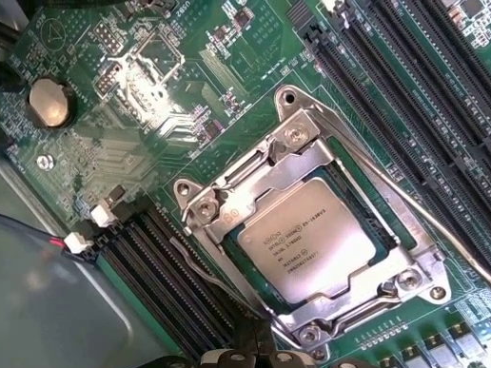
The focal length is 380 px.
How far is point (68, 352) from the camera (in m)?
0.152
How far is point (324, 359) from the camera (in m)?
0.169
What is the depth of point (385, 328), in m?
0.157
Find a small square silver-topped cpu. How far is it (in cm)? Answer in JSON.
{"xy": [303, 238], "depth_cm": 14.7}
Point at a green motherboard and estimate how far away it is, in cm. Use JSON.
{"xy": [218, 57], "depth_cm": 14.3}
